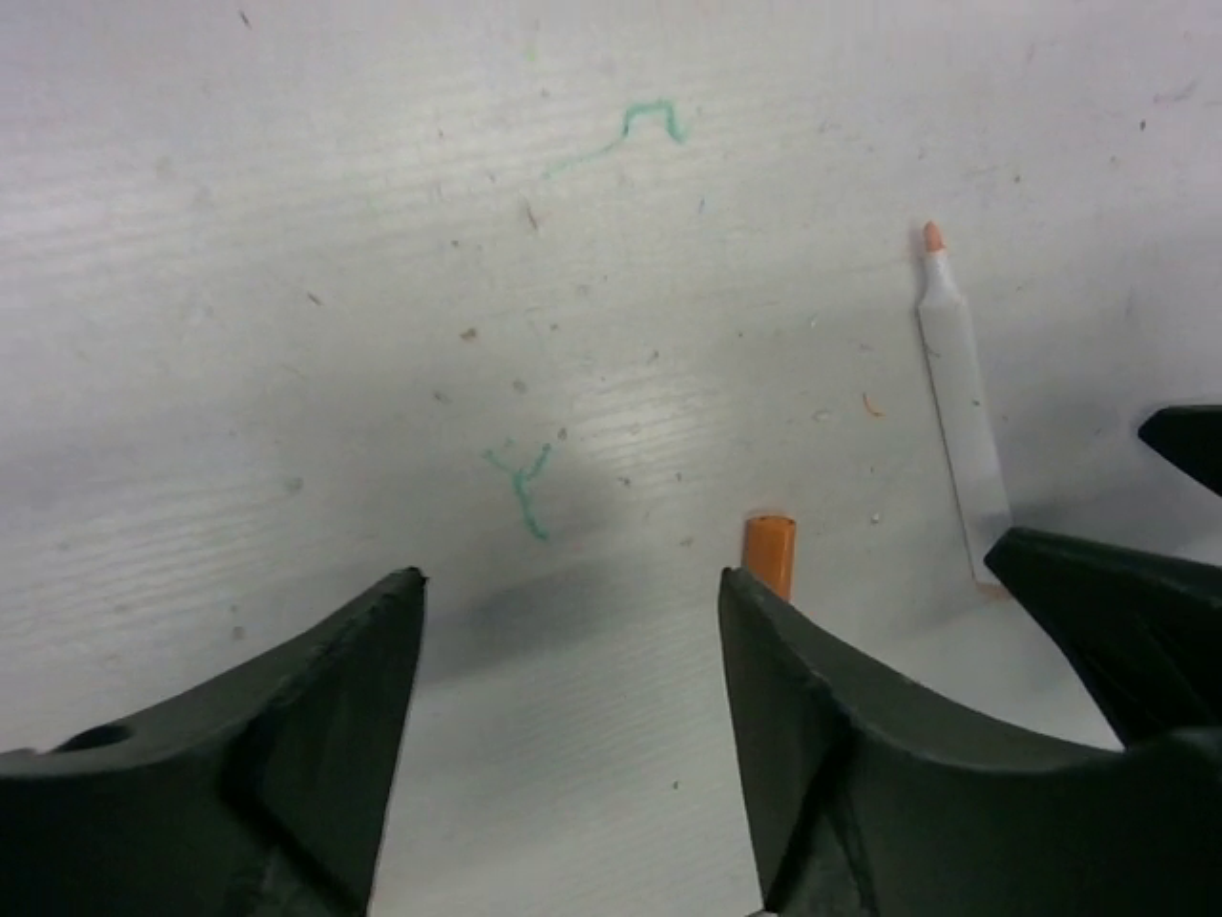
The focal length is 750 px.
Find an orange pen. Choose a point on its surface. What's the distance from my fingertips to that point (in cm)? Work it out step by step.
Where the fingertips would meet: pixel (581, 587), depth ~ 14.8 cm
Orange pen: pixel (961, 421), depth ~ 20.9 cm
Ahead = object depth - fingertip depth = 20.9 - 14.8 = 6.1 cm
Right of the fingertips ~ 10.3 cm
Down from the fingertips ~ -3.7 cm
Total distance = sqrt(ahead**2 + right**2 + down**2) = sqrt(6.1**2 + 10.3**2 + (-3.7)**2) = 12.5 cm
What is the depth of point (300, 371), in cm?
15.9
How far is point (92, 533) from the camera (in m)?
0.15
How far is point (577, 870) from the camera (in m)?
0.20
